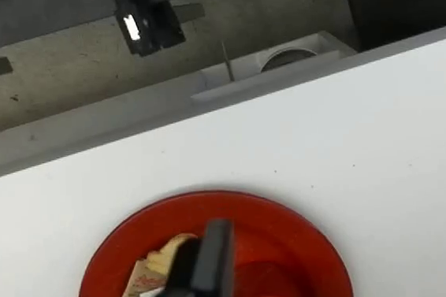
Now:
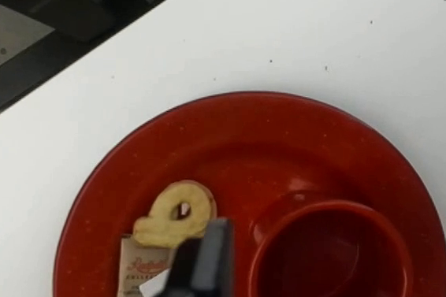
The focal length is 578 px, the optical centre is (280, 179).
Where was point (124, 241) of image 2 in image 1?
[137, 262]
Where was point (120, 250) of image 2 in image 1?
[133, 268]
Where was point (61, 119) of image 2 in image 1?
[116, 169]
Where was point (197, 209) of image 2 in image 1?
hidden
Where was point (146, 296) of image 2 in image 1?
out of view
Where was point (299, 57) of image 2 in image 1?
[296, 174]
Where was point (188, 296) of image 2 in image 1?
on the gripper
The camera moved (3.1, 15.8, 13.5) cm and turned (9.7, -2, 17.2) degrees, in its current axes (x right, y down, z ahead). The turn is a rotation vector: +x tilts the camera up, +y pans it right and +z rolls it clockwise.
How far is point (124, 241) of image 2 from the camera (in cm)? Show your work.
Match in image 1: (137, 262)
Lens distortion: small
Corrected for the turn = (137, 262) rotated by (-9.7, 2, -17.2) degrees = (199, 401)
Disparity in y = 401 - 241 = 160 px
Pixels from centre = 401 - 179 = 222 px
Depth = (focal length * move down - pixels from centre * move ahead) / disparity = (578 * 15.8 - 222 * 13.5) / 160 = (9132.4 - 2997) / 160 = 6135.4 / 160 = 38.3 cm
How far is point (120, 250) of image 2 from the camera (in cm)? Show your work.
Match in image 1: (133, 268)
Lens distortion: small
Corrected for the turn = (133, 268) rotated by (-9.7, 2, -17.2) degrees = (197, 408)
Disparity in y = 408 - 250 = 158 px
Pixels from centre = 408 - 179 = 229 px
Depth = (focal length * move down - pixels from centre * move ahead) / disparity = (578 * 15.8 - 229 * 13.5) / 158 = (9132.4 - 3091.5) / 158 = 6040.9 / 158 = 38.2 cm
